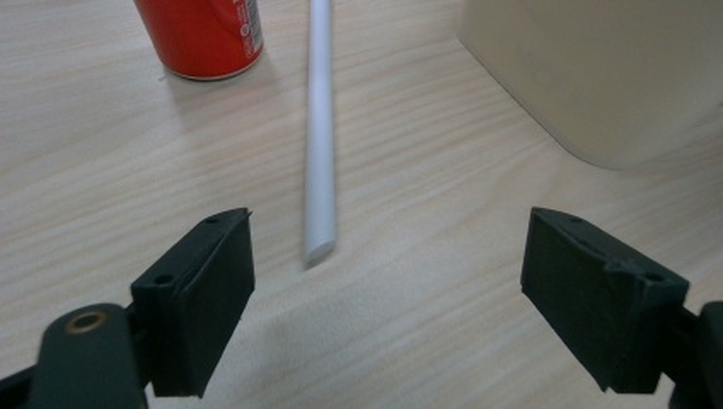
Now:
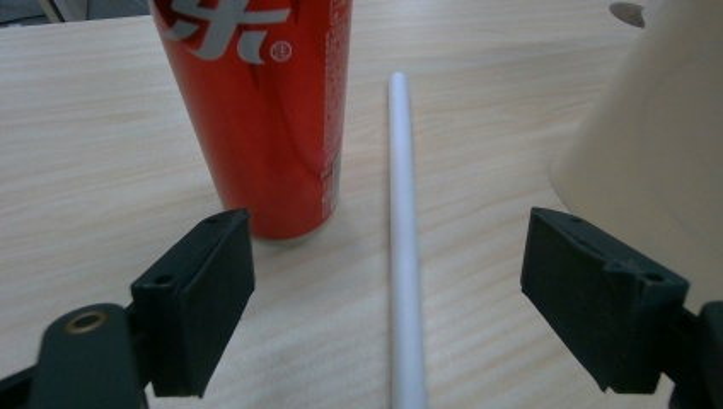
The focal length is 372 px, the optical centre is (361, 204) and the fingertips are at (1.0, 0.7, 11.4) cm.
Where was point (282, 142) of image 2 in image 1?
out of view
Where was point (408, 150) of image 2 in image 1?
[326, 11]
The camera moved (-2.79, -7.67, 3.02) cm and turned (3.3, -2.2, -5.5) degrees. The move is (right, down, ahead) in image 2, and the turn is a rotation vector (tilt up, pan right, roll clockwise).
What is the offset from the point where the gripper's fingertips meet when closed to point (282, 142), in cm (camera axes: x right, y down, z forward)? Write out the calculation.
In image 1: out of view, so can't triangulate
Estimated depth ≈ 12.4 cm
Right of the camera = (x − centre x) × depth / focal length = (282 − 361) × 12.4 / 372 = -2.6 cm
Down from the camera = (y − centre y) × depth / focal length = (142 − 204) × 12.4 / 372 = -2.1 cm
From the fingertips = (right, down, depth) − fingertips = (-2.6, -2.1, 12.4) − (1.0, 0.7, 11.4) = (-3.6, -2.8, 1.0) cm
Would closing now pinch that exact spot? no
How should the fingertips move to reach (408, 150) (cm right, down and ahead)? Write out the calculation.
In image 1: (326, 11)
Lens distortion: small
Without the rotation = (326, 11) rotated by (-3.3, 2.2, 5.5) degrees = (358, 36)
Parallax in y = 36 − 150 = -114 px
Pixels from centre = 36 − 204 = -168 px
Depth = (focal length × move down − pixels from centre × move ahead) / parallax = (372 × (-7.67) − (-168) × 3.02) / (-114) = (-2853.24 − (-507.36)) / (-114) = -2345.88 / (-114) = 20.6 cm
Right of the camera = (x − centre x) × depth / focal length = (408 − 361) × 20.6 / 372 = 2.6 cm
Down from the camera = (y − centre y) × depth / focal length = (150 − 204) × 20.6 / 372 = -3.0 cm
From the fingertips = (right, down, depth) − fingertips = (2.6, -3.0, 20.6) − (1.0, 0.7, 11.4) = (1.6, -3.7, 9.2) cm
Would closing now pinch that exact spot? no
